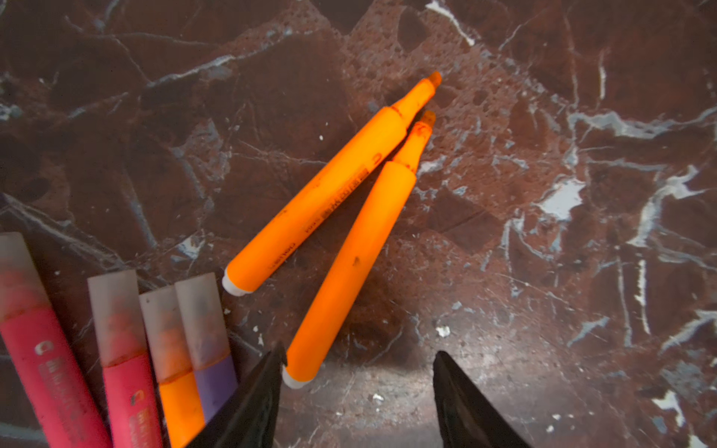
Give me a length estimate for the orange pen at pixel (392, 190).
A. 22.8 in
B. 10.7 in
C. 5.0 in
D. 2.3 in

C.

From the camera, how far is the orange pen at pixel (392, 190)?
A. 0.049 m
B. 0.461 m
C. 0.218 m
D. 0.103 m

D.

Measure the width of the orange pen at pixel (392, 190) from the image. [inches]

0.6 in

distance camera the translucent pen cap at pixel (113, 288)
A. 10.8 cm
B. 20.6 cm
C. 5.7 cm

A.

